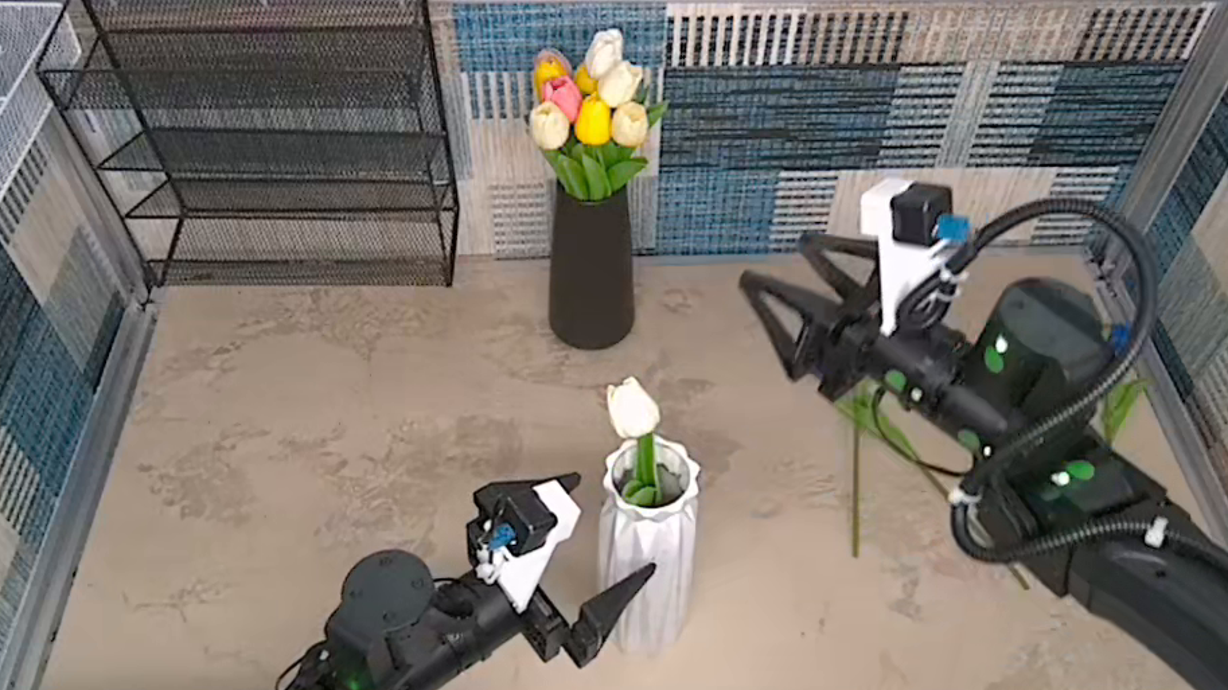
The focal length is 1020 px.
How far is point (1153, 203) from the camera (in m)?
1.206
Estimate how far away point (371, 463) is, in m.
1.055
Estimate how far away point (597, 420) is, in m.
1.096
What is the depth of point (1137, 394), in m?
1.111
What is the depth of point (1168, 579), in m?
0.530
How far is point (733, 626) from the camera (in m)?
0.945
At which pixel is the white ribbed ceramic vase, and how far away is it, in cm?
(659, 538), 77.0 cm
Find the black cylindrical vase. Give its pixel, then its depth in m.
(592, 246), 1.080 m
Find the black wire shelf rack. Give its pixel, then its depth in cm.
(339, 167), 117.2 cm
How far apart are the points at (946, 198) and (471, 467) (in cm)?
59.0
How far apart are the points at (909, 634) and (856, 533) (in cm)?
10.9
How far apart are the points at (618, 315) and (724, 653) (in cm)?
40.6
